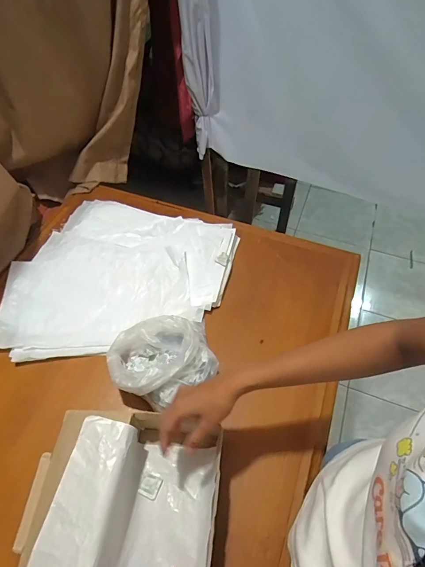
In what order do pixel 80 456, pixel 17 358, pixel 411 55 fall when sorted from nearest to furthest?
1. pixel 80 456
2. pixel 17 358
3. pixel 411 55

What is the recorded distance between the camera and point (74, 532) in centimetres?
45.2

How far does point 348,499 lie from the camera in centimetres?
34.9

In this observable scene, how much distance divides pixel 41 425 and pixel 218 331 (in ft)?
1.222

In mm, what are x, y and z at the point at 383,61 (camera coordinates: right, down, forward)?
(399, -518, 832)

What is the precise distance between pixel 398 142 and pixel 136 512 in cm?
125.2

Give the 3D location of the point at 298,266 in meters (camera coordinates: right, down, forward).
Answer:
(0.198, -0.039, 0.811)

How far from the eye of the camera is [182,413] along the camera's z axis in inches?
18.27

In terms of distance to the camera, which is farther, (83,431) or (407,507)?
(83,431)

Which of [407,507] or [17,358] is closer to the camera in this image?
[407,507]

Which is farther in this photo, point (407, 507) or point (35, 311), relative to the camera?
point (35, 311)

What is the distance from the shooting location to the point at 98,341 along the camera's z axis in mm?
708

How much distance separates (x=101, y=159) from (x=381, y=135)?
0.899m

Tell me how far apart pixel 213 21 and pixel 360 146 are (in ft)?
2.169

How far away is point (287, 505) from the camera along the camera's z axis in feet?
1.812

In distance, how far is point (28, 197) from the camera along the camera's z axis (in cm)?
88.2

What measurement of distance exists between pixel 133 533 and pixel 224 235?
0.605 m

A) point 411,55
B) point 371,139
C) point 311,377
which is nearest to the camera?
point 311,377

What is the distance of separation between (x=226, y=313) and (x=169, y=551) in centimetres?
41.9

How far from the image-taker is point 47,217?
0.936 meters

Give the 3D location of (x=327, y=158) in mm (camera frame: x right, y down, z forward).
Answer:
(444, -481, 1366)

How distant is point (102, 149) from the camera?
0.967 metres

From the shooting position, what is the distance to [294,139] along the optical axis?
1.281m
